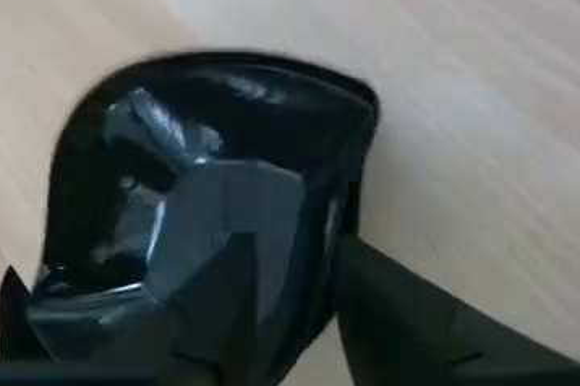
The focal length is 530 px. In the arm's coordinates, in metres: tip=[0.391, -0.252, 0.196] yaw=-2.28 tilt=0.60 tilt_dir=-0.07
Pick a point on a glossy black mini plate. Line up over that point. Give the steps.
Glossy black mini plate: pixel (196, 221)
Where the gripper would land: (298, 254)
Error right in the picture ≈ -0.023 m
Error up in the picture ≈ 0.007 m
Picture right, in the arm's axes = (cos(yaw), sin(yaw)) = (cos(-2.28), sin(-2.28)) = (-0.651, -0.759)
Picture up, in the arm's axes = (-sin(yaw), cos(yaw)) = (0.759, -0.651)
Move = error right × picture right + error up × picture up = -0.023 × (-0.651, -0.759) + 0.007 × (0.759, -0.651) = (0.020, 0.013) m
Goal = tip + move = (0.391, -0.252) + (0.020, 0.013) = (0.411, -0.239) m
Length of the move = √(0.020² + 0.013²) = 0.024 m
Lined up already (within 0.02 m)? 0.024 ≥ 0.02, so no
